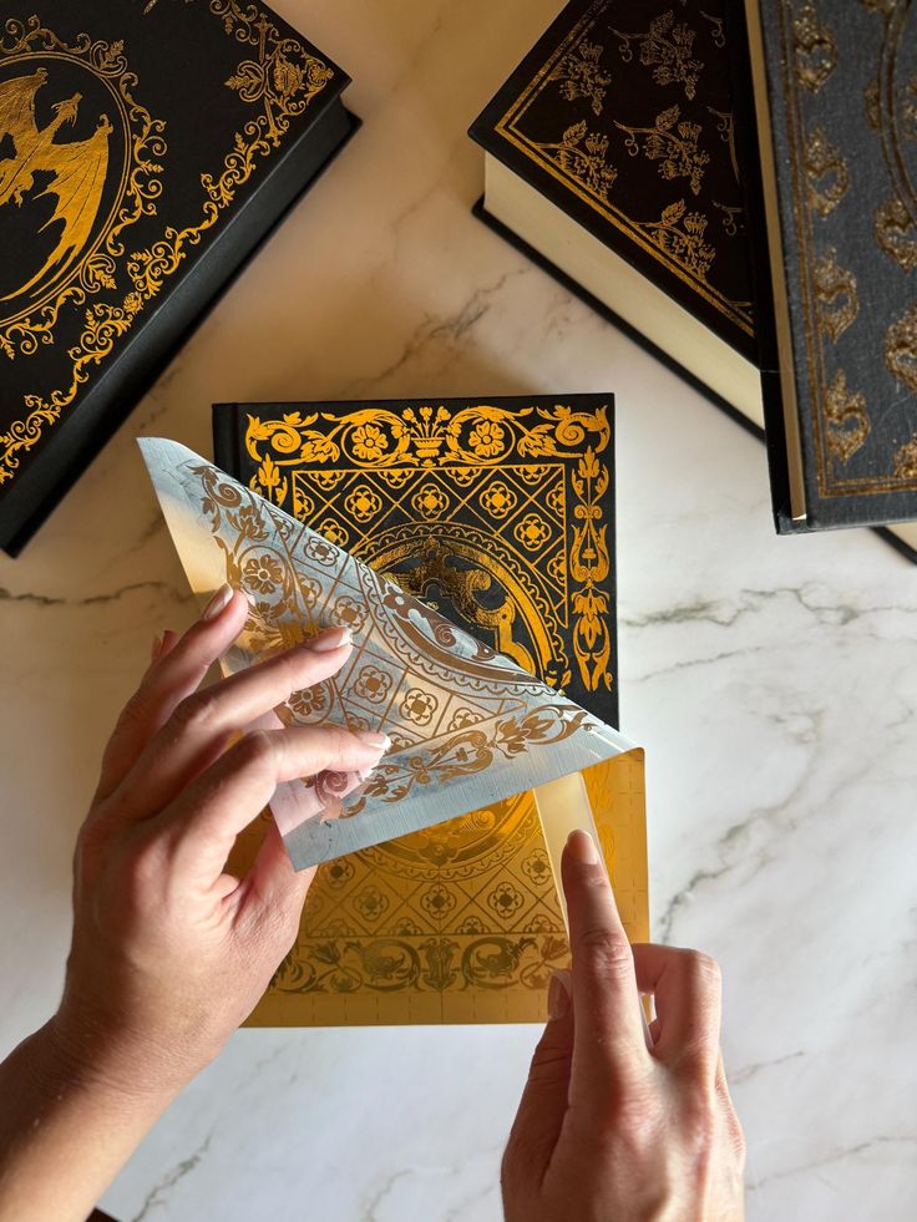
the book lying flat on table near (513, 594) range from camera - 48.2 centimetres
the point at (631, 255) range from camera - 45.8 centimetres
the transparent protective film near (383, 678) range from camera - 44.7 centimetres
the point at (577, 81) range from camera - 46.4 centimetres
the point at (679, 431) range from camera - 50.1 centimetres
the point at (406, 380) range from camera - 50.5 centimetres
